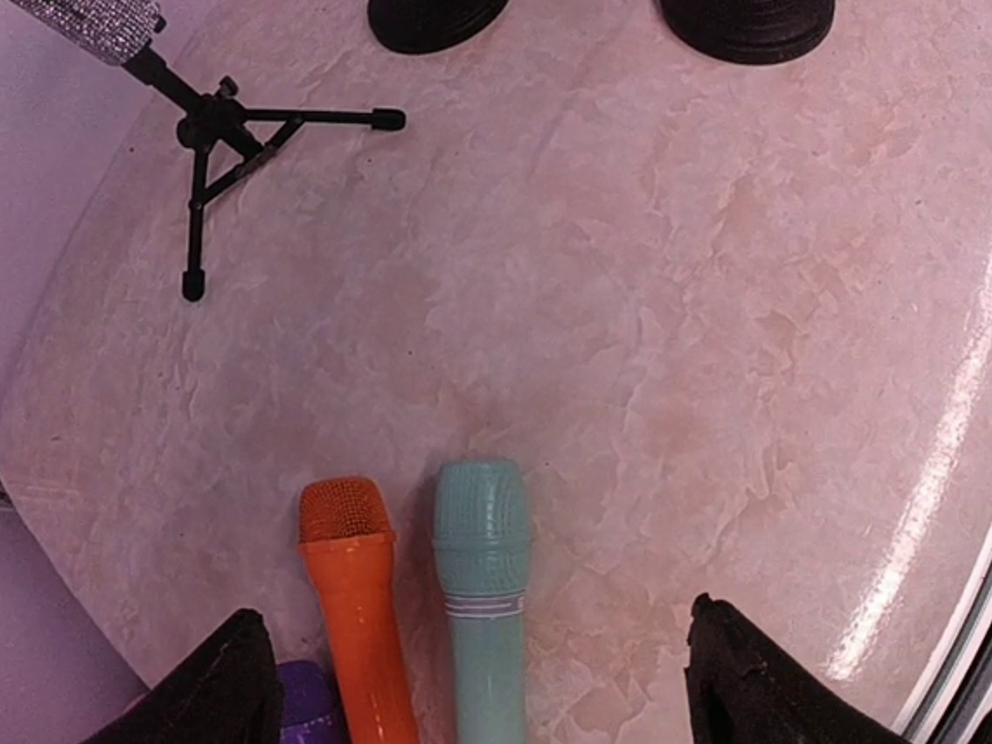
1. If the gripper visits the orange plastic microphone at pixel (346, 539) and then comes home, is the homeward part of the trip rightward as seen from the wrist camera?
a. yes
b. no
a. yes
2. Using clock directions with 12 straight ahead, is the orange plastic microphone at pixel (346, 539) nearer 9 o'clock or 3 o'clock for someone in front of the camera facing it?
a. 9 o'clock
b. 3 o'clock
b. 3 o'clock
